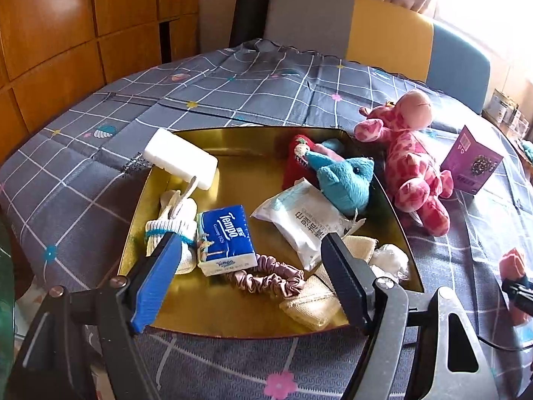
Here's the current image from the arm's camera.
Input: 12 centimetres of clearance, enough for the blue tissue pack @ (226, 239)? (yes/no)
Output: yes
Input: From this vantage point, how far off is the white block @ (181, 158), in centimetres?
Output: 28.4 centimetres
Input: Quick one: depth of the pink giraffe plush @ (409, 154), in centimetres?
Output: 25.4 centimetres
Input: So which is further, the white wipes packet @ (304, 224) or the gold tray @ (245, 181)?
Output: the gold tray
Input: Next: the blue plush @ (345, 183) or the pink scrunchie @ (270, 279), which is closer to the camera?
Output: the pink scrunchie
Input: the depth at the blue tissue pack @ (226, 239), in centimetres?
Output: 20.9 centimetres
